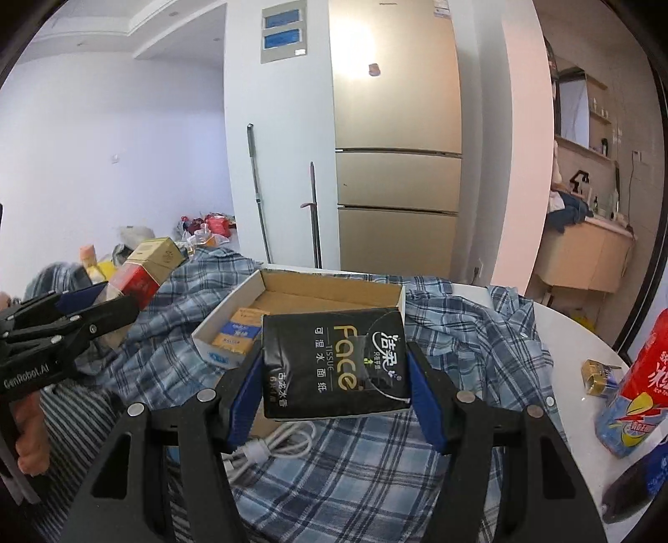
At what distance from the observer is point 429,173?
91.4 cm

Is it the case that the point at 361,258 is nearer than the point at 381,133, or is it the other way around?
the point at 381,133

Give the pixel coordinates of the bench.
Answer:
(576, 338)

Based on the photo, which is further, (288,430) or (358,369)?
(288,430)

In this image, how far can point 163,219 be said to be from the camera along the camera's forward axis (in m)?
2.406

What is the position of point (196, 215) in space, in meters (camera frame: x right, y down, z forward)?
(-1.741, -0.814, 2.888)

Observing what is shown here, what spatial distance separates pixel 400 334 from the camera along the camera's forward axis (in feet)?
0.357

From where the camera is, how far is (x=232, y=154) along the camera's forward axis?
1592 mm

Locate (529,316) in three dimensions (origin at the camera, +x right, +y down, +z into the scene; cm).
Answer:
(30.4, 5.8, 30.9)

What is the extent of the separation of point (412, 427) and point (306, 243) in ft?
5.426

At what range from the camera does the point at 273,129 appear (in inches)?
56.94

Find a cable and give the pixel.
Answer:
(276, 447)

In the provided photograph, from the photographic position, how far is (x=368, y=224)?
1087 millimetres

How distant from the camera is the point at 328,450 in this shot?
0.197 m

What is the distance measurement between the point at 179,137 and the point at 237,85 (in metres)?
1.541

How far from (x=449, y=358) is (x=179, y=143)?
329.5cm

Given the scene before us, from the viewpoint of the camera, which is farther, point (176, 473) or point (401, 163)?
point (401, 163)

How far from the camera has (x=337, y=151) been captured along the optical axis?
3.186ft

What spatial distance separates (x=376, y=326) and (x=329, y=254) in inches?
66.32

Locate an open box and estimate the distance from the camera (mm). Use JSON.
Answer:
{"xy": [326, 288], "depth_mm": 404}

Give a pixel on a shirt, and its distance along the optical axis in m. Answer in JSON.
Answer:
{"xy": [459, 334], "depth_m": 0.308}
